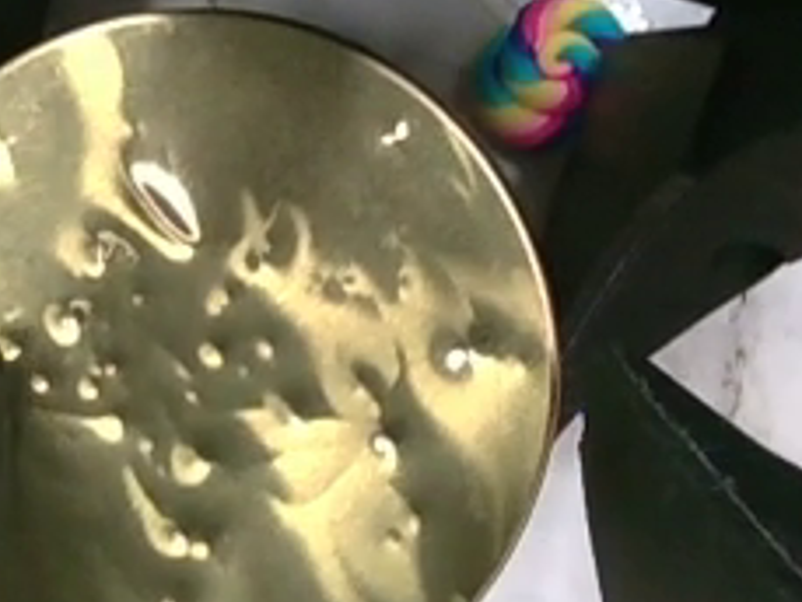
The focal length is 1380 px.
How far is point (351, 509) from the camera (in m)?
0.153
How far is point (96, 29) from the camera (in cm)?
15.4
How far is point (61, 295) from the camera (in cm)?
15.2
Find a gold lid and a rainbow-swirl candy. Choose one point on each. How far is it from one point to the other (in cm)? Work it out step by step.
Gold lid: pixel (253, 271), depth ≈ 15.3 cm
Rainbow-swirl candy: pixel (534, 71), depth ≈ 21.6 cm
Gap in the image plane ≈ 4.9 cm
Depth gap = 21.6 - 15.3 = 6.3 cm
Distance = sqrt(gap in the image plane^2 + depth gap^2) = sqrt(4.9^2 + 6.3^2) = 8.0 cm
